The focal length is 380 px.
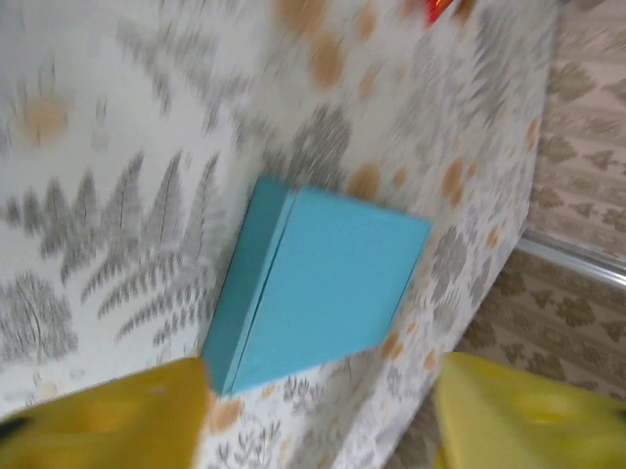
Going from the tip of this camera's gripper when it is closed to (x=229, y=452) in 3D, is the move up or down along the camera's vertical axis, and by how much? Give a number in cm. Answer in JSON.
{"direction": "down", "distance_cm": 14.0}

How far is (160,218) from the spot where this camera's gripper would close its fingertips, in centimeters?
12.1

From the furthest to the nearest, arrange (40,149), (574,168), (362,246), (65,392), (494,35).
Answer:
1. (574,168)
2. (494,35)
3. (362,246)
4. (65,392)
5. (40,149)

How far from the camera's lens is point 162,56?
0.499 ft

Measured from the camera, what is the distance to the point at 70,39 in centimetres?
12.8

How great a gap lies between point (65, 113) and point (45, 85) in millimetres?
10

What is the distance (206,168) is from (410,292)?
0.342 metres

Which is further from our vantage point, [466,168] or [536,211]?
[536,211]

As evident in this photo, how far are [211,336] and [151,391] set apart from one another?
16.1 cm

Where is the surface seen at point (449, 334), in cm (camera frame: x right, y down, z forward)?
(24.8, 18.5, 70.7)

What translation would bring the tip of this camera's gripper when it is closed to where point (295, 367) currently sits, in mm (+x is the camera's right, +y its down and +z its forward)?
(-16, 60, 177)

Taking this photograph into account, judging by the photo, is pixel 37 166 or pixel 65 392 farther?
pixel 65 392

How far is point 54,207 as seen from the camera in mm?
144

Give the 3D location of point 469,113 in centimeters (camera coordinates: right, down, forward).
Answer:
(15.8, -12.6, 39.3)

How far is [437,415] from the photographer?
0.771m

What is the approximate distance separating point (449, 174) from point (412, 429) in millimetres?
590

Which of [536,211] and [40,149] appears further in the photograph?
[536,211]

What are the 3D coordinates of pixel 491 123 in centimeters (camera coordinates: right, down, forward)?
(20.9, -13.3, 45.2)

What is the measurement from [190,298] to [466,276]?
1.728ft

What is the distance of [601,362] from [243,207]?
2.713ft

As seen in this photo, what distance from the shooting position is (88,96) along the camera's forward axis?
138 millimetres

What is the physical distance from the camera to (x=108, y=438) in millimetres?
59

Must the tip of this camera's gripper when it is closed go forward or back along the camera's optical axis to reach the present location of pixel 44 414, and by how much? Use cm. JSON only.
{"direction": "back", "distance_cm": 2.8}

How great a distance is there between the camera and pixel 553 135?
64.5cm

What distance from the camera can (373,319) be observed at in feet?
1.114

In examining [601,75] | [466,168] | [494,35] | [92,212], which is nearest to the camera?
[92,212]

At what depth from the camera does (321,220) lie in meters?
0.230
